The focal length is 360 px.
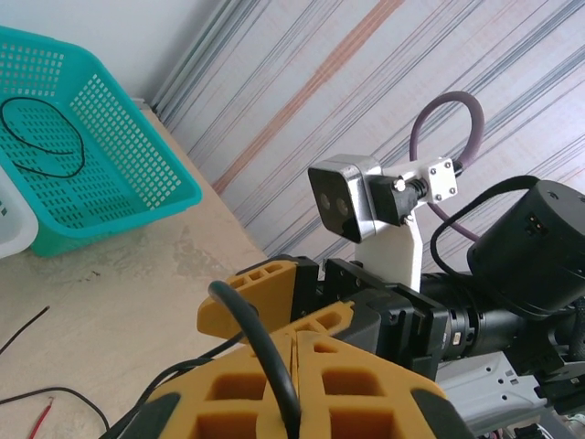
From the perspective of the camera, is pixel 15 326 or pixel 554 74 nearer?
pixel 15 326

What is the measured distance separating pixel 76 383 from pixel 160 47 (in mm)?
734

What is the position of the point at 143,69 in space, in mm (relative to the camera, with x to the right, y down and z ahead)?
(-351, -357, 852)

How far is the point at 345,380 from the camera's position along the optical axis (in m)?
0.07

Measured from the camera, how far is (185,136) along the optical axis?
906mm

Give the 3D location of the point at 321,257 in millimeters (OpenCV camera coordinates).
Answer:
(75, 93, 829)

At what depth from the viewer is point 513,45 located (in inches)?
23.89

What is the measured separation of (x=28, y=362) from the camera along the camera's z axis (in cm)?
37.3

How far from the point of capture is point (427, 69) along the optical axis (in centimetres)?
66.5

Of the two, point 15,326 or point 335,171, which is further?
point 15,326

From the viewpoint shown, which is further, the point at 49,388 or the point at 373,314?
the point at 49,388

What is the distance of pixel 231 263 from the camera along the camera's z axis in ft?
2.31

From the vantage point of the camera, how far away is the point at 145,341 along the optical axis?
47.9 centimetres

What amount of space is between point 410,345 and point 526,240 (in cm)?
8.3

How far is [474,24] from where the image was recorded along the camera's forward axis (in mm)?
621

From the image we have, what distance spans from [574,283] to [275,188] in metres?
0.69

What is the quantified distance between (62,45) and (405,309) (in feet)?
2.21
